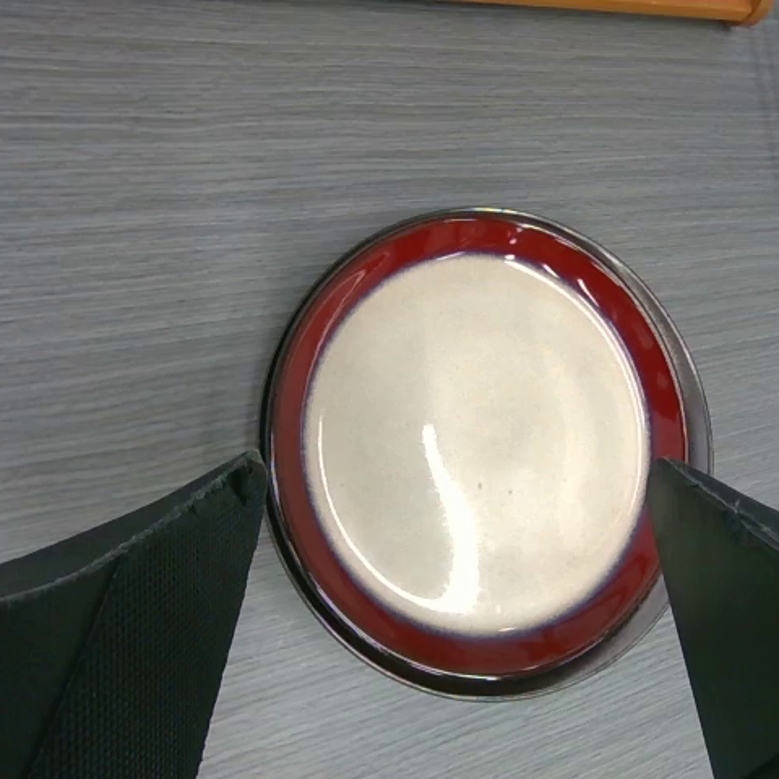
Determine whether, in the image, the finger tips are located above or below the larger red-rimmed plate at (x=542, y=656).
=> Above.
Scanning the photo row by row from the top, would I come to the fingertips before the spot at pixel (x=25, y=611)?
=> Yes.
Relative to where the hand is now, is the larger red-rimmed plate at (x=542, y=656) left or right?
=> Right.
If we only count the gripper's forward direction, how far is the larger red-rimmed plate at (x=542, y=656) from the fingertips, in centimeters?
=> Approximately 0.6 centimeters.
